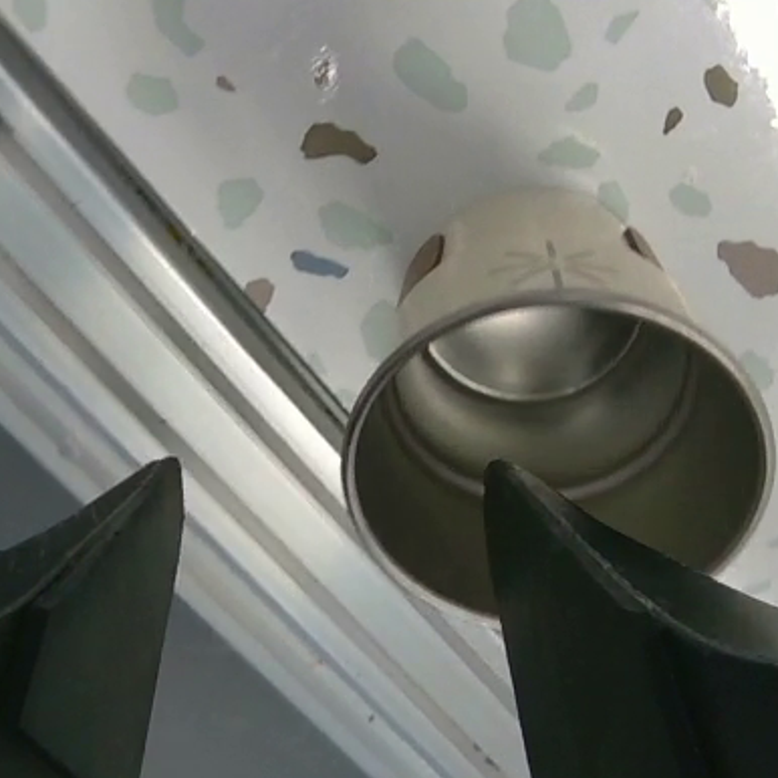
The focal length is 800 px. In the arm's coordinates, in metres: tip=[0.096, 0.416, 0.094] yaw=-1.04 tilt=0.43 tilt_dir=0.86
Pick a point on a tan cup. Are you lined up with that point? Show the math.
Tan cup: pixel (553, 357)
Spot straight below the gripper: (333, 471)
Offset right in the picture ≈ 0.049 m
Offset up in the picture ≈ -0.011 m, after correcting for the viewing angle (in raw pixels, the point is above the landing spot)
Picture right, in the arm's axes = (cos(yaw), sin(yaw)) = (cos(-1.04), sin(-1.04)) = (0.506, -0.862)
Picture up, in the arm's axes = (-sin(yaw), cos(yaw)) = (0.862, 0.506)
Move = offset right * picture right + offset up * picture up = 0.049 * (0.506, -0.862) + (-0.011) * (0.862, 0.506) = (0.015, -0.048) m
New position = tip + move = (0.096, 0.416) + (0.015, -0.048) = (0.111, 0.368) m
Distance to move = sqrt(0.015^2 + (-0.048)^2) = 0.050 m
Lined up (within 0.02 m)? 0.050 >= 0.02, so no
